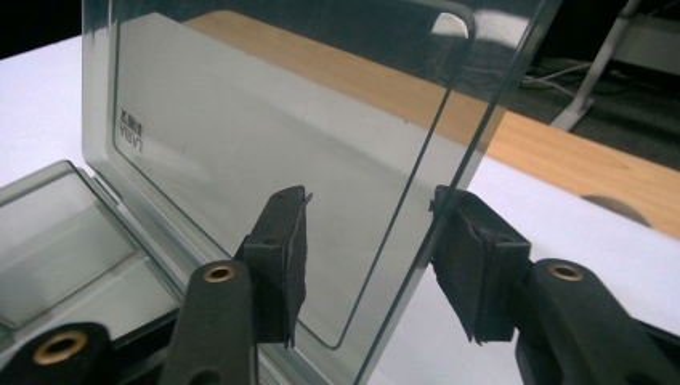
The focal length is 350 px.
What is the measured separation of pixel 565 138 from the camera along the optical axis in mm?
292

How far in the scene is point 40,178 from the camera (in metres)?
0.187

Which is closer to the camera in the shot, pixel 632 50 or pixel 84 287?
pixel 84 287

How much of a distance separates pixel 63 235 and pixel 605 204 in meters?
0.325

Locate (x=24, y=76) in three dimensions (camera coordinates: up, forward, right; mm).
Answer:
(117, 348, -315)

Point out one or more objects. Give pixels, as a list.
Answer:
- lid (265, 121)

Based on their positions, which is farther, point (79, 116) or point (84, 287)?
point (79, 116)

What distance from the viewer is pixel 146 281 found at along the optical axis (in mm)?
150

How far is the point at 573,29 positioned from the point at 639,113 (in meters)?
0.457

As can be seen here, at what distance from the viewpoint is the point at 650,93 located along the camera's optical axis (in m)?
1.510

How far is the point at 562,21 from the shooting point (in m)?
1.532

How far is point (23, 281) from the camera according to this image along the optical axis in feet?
0.525

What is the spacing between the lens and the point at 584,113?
136.4cm

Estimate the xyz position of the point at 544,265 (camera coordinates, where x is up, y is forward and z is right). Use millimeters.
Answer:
(-14, 68, 40)

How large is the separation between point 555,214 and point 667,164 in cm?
141.4

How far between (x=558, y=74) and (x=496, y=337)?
1898mm

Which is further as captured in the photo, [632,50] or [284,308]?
[632,50]

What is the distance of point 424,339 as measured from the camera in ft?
0.537
